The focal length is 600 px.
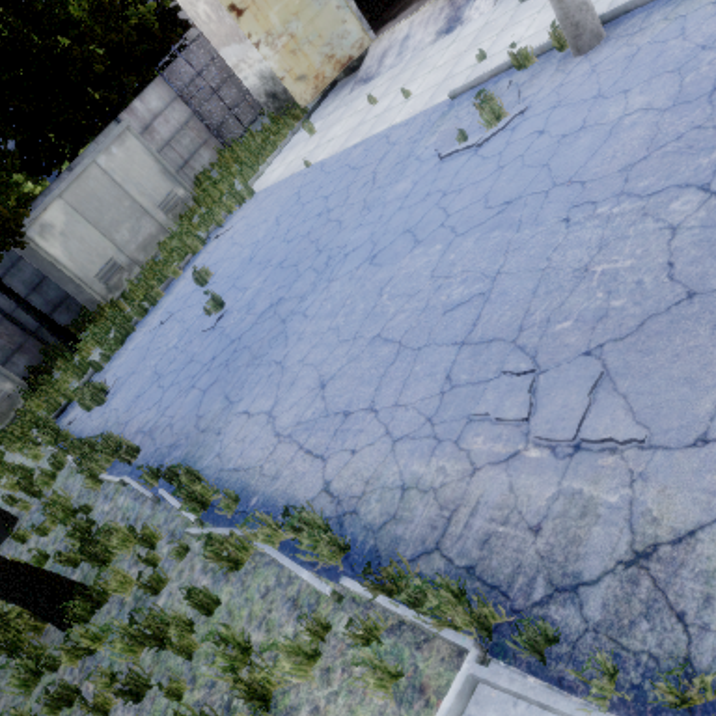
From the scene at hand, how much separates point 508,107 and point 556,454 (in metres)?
7.07

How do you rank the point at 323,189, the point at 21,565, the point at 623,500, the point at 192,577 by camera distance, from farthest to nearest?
the point at 323,189, the point at 21,565, the point at 192,577, the point at 623,500

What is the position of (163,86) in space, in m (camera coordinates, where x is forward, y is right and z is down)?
(27.01, -7.85, -10.88)

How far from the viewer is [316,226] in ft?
40.0

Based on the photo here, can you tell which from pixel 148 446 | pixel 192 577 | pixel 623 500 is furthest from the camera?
pixel 148 446

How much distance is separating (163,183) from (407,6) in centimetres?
1010

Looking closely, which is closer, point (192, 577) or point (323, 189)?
point (192, 577)

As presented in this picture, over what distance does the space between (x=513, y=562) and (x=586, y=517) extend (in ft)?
1.90

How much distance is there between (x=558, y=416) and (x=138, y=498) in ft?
22.1

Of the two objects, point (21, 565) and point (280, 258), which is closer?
point (21, 565)

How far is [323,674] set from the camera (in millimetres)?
4291

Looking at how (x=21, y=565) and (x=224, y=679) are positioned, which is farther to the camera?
(x=21, y=565)

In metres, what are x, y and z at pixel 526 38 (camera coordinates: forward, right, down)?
(11.34, 3.08, -5.63)

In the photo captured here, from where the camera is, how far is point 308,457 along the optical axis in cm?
656

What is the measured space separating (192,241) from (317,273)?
8.82 metres

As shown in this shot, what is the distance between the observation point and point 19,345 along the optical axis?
23.4m

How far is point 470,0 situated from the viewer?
15.5 metres

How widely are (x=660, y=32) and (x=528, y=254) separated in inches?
155

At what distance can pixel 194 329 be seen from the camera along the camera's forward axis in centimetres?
1304

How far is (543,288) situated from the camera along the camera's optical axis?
5.82m

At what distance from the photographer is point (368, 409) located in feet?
21.1

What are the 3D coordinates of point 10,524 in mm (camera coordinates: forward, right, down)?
(12087, -6860, 3390)

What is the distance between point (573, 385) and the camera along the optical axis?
460 cm
